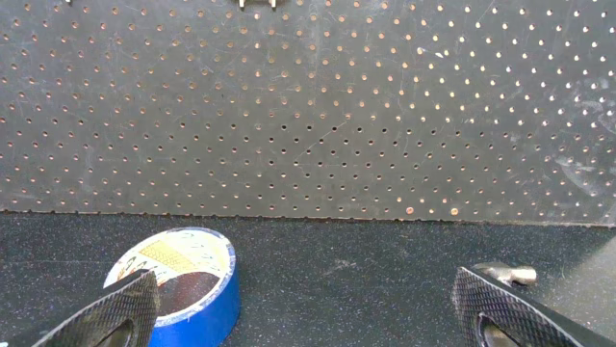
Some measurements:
Seen from the camera, the tape roll at [188, 270] lies further off than pixel [81, 323] by about 21.9 cm.
The hammer at [508, 275] appears at a camera distance of 27.9 cm.
Judging by eye, pixel [387, 311] is 25.7 cm from the camera.
In this image, the depth of pixel [343, 317] is roughly 25.2 cm.
From the lens, pixel [504, 253] is about 31.8 cm away.
The camera is separated from pixel [458, 179] by 33.9 cm.
